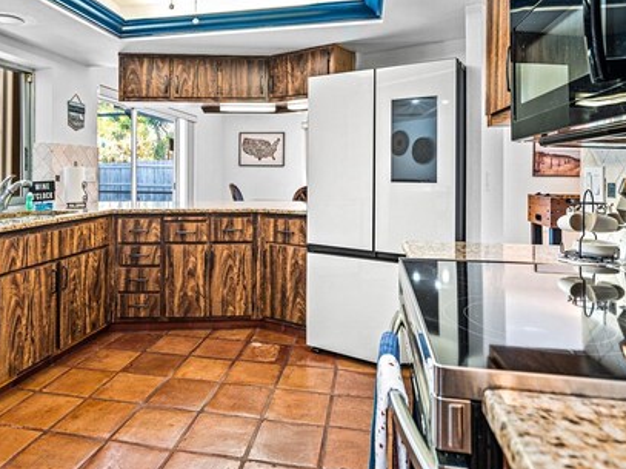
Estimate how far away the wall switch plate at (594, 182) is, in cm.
165.3
